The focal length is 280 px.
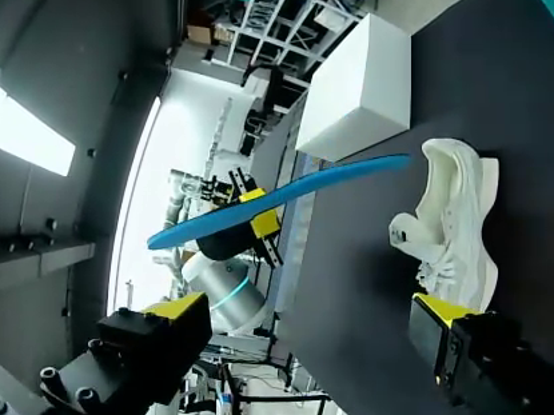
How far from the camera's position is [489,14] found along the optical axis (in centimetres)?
33.6

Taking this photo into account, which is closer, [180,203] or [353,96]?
[353,96]

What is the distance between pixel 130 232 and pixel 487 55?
5199 mm

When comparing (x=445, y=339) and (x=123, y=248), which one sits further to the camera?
(x=123, y=248)

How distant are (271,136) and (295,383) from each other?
1.897 metres

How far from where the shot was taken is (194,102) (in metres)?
4.770

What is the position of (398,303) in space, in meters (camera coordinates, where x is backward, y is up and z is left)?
(-0.481, -0.188, -0.229)

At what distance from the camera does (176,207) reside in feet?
5.453

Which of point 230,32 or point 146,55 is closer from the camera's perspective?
point 230,32

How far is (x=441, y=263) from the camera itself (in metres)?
0.301

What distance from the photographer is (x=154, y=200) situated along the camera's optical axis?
15.166ft

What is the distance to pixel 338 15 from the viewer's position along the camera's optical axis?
2848 mm

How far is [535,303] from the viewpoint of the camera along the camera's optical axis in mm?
221

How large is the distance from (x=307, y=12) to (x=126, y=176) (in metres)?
3.892

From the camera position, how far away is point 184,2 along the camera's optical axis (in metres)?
3.545

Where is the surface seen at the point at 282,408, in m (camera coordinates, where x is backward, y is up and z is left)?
(-2.591, -2.287, 0.015)

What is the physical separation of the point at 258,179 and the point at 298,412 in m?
2.287

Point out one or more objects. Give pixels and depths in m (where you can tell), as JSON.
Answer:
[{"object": "shoe", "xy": [451, 222], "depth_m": 0.294}, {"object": "insole", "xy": [278, 195]}]
